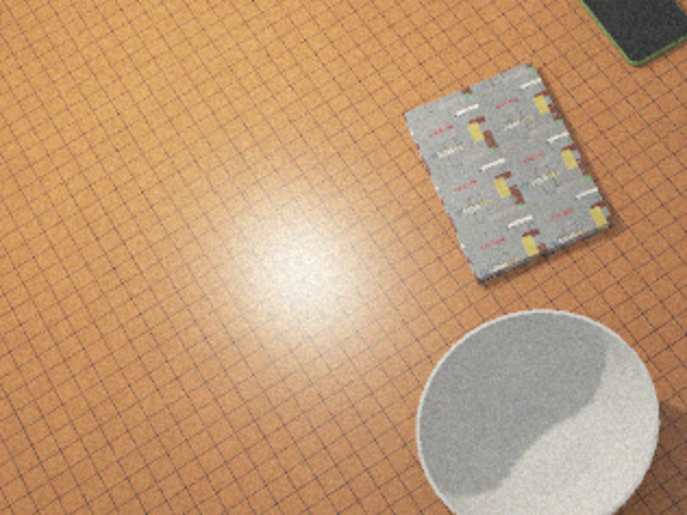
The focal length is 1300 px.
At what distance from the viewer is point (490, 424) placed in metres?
1.103

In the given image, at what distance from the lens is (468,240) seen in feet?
3.898

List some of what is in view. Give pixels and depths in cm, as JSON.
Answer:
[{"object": "book", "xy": [507, 172], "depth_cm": 121.1}]

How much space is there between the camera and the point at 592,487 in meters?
1.054

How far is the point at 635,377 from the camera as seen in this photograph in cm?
104.2

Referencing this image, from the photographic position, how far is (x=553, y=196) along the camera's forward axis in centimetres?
118.7
